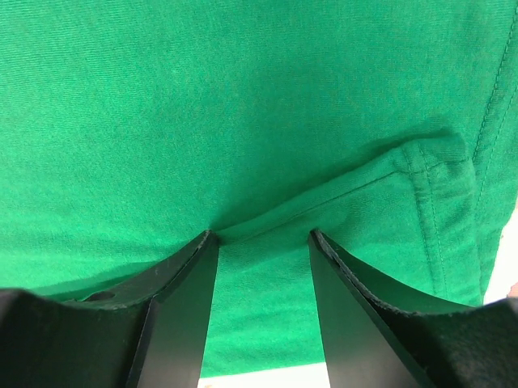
Input: For this frame, decide whether the end effector is aligned with the fabric at (263, 121) to within 0.03 metres. Answer yes or no.
Output: No.
Input: How far in front of the end effector tip, along its axis, is the fabric at (263, 121)? Measure in metres.
Output: 0.015 metres.
